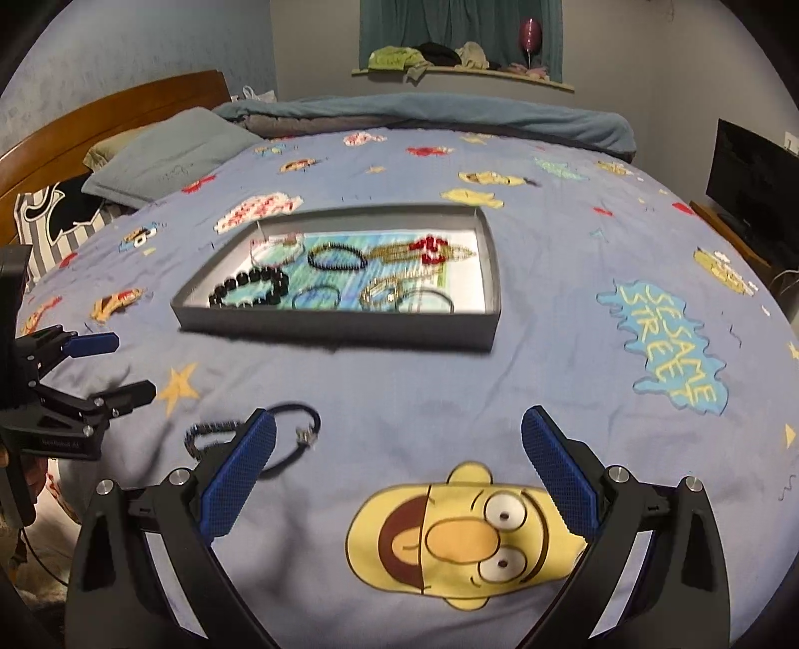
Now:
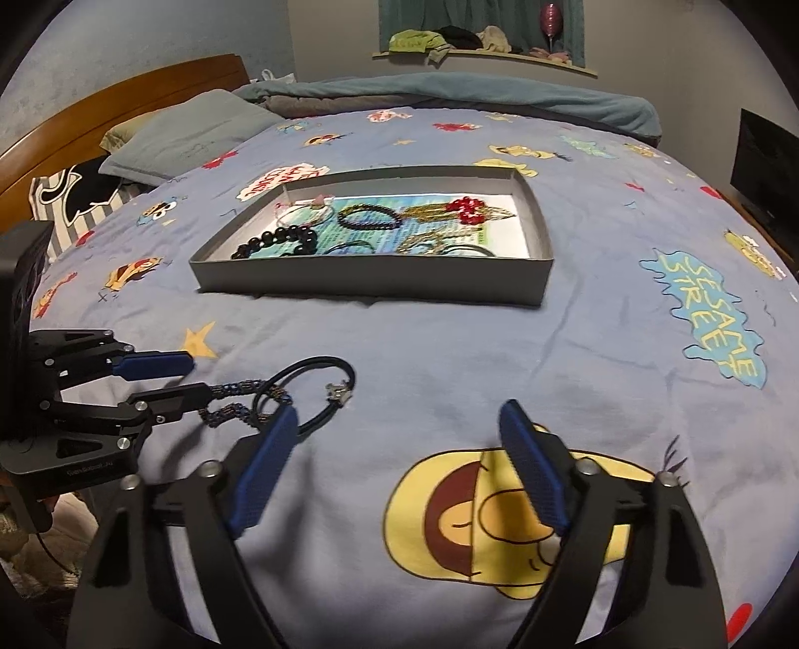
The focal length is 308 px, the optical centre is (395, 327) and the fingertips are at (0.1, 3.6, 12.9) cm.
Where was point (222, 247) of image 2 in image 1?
[201, 287]
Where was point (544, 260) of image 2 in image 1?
[492, 312]
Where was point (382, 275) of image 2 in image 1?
[345, 326]
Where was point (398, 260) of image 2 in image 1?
[360, 315]
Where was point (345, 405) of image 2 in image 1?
[311, 447]
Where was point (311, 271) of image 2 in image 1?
[283, 320]
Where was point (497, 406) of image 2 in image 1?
[443, 446]
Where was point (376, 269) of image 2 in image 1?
[341, 321]
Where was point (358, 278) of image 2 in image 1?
[324, 328]
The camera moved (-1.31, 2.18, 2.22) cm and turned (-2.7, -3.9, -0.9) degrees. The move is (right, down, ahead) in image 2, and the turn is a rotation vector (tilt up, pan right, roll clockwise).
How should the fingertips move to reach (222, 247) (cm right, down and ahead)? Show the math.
Same point in image 1: (201, 287)
Lens distortion: too large to triangulate
Estimated depth ≈ 27.4 cm
Right of the camera ≈ -17.7 cm
Down from the camera ≈ -8.2 cm
Offset = (right, down, depth) − fingertips = (-17.7, -8.2, 27.4) − (0.1, 3.6, 12.9) = (-17.8, -11.8, 14.5) cm
Is that point where the fingertips would close? no
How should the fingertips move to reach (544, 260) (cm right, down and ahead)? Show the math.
Same point in image 1: (492, 312)
Lens distortion: too large to triangulate
Estimated depth ≈ 16.1 cm
Right of the camera ≈ 8.7 cm
Down from the camera ≈ -3.9 cm
Offset = (right, down, depth) − fingertips = (8.7, -3.9, 16.1) − (0.1, 3.6, 12.9) = (8.6, -7.5, 3.2) cm
Is that point where the fingertips would close? no
